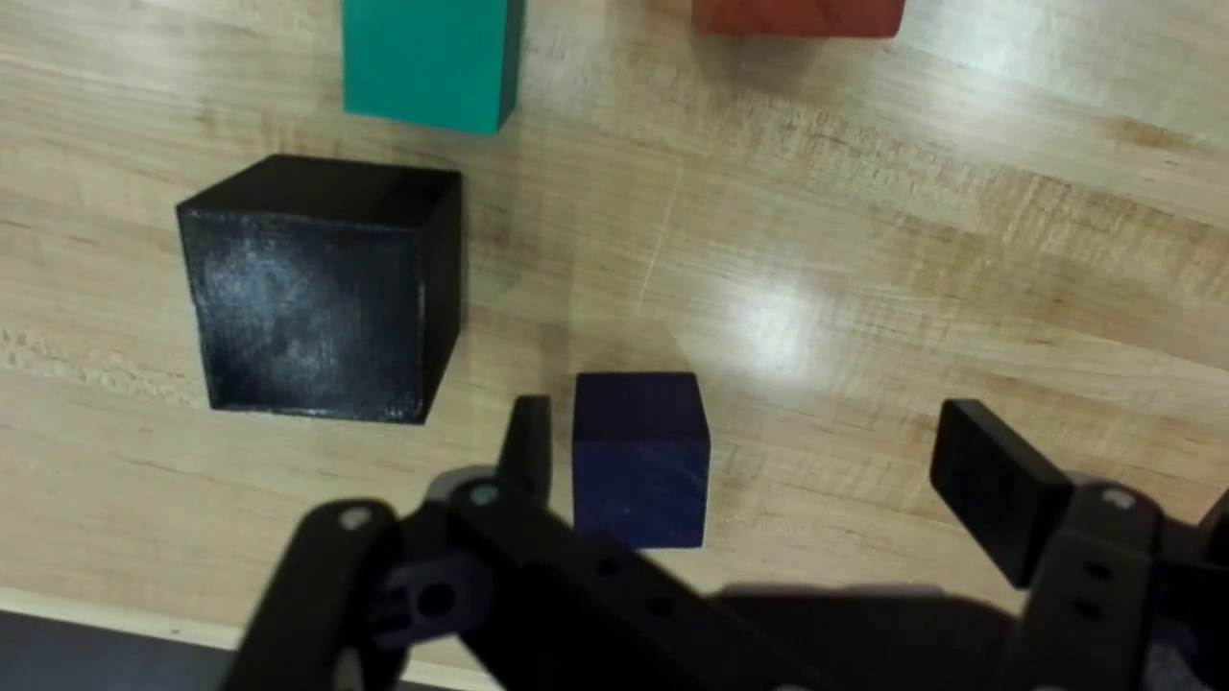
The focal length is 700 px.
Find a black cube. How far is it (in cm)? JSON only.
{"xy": [322, 238], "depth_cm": 19.3}
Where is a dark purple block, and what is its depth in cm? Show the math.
Pixel: (641, 444)
Edge pixels: (573, 460), (709, 460)
Size in the image = 709 − 573 = 136 px
Actual size ≈ 4.8 cm
Depth = focal length × actual size ÷ size in the image = 700 × 4.8 ÷ 136 = 24.7 cm
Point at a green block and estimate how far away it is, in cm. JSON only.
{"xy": [428, 49], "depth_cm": 19.2}
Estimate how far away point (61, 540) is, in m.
0.33
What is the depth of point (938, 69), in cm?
23.9
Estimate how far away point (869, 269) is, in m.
0.27
